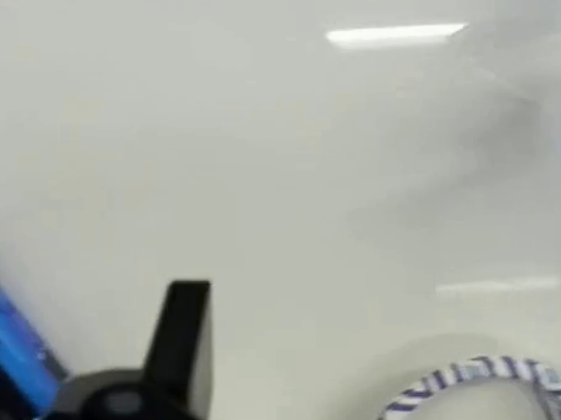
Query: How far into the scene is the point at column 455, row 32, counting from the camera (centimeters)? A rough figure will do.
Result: I'd say 51 cm.
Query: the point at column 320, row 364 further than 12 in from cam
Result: yes
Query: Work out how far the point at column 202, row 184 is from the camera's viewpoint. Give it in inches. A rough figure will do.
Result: Around 21 in.
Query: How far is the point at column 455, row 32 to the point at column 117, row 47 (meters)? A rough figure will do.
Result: 0.19 m or so.
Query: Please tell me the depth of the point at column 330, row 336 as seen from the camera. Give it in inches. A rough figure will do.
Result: That's 22 in.
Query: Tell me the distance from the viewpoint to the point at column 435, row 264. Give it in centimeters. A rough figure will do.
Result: Roughly 55 cm from the viewpoint.
